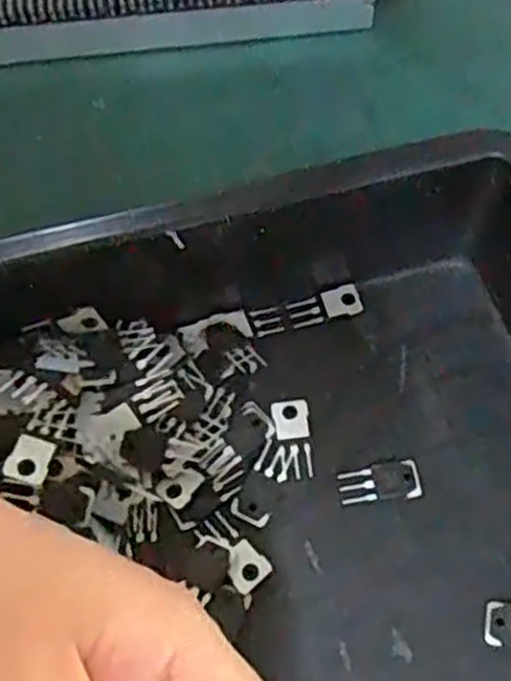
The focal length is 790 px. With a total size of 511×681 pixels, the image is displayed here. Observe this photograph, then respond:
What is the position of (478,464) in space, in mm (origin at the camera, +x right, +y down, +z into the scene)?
(96, 53, 335)

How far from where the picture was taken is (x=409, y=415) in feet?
1.133

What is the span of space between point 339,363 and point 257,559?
0.309 ft

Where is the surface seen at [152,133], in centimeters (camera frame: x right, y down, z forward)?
(-6.7, -13.6, 52.1)

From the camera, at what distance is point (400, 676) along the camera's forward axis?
11.81 inches

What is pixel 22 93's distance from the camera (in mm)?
485

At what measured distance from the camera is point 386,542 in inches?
12.73

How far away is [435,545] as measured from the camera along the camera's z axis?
32.2 cm

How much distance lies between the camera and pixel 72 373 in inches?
12.64

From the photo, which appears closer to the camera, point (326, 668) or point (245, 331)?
point (326, 668)

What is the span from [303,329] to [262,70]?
0.684ft

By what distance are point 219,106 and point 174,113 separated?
0.097 feet

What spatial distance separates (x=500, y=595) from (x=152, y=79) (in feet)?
1.165

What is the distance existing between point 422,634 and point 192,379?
0.447 ft

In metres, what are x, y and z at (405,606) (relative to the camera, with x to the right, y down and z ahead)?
(0.060, 0.104, 0.312)

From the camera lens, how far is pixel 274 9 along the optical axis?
0.460 m

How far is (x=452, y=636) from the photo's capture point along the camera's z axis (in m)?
0.304

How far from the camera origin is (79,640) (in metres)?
0.187

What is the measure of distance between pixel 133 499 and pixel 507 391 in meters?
0.168
